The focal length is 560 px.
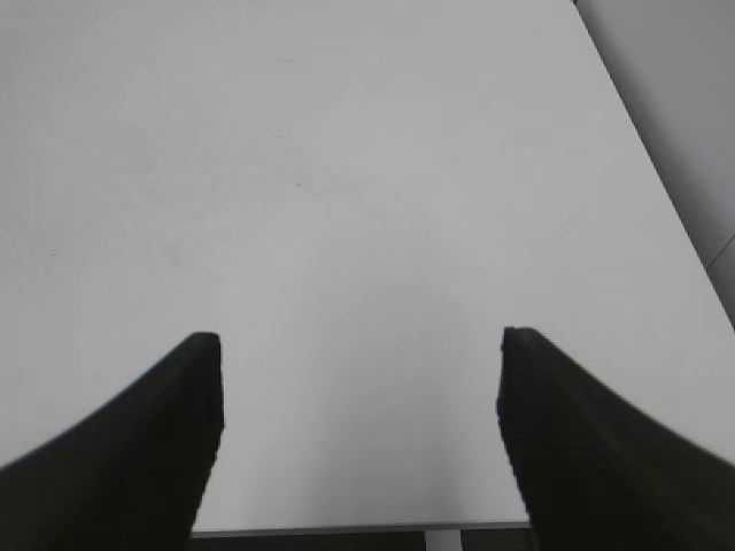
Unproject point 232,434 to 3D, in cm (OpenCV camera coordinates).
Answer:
(-8.3, 10.9, 34.2)

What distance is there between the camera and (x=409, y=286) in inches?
16.24

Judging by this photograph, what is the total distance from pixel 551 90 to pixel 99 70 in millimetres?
440

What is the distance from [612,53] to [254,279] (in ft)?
1.629

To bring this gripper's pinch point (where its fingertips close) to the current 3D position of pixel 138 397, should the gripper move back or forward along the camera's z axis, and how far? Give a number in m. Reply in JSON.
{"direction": "back", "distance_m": 0.032}

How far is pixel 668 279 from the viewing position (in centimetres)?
42.9

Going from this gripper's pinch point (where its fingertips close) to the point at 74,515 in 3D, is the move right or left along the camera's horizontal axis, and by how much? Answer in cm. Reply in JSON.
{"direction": "left", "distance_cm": 3.1}

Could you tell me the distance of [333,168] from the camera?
48.3cm

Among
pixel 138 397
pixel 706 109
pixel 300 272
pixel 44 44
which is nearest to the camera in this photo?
pixel 138 397

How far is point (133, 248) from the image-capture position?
16.56 inches

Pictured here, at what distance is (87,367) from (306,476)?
0.516 ft

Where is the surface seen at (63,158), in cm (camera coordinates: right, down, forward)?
(-25.4, -8.0, 47.2)

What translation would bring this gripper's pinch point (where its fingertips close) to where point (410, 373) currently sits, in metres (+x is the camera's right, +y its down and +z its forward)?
(0.028, 0.053, 0.250)

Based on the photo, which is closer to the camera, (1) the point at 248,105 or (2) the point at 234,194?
(2) the point at 234,194

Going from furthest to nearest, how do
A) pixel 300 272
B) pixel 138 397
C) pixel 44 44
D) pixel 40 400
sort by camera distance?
pixel 44 44 → pixel 300 272 → pixel 40 400 → pixel 138 397

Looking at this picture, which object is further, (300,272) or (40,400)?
(300,272)

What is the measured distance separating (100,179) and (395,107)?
266 mm

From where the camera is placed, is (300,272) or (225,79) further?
(225,79)

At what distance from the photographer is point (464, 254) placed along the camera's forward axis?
43.3 centimetres

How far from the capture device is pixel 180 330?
15.02 inches

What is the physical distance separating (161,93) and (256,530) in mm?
395

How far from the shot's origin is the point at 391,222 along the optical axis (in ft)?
1.472

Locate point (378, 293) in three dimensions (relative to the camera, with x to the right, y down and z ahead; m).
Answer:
(0.006, 0.028, 0.408)

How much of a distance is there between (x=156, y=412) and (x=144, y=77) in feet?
1.729

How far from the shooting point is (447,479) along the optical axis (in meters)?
0.332

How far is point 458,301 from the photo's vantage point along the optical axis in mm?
407

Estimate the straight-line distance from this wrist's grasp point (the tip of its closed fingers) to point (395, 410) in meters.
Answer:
0.246
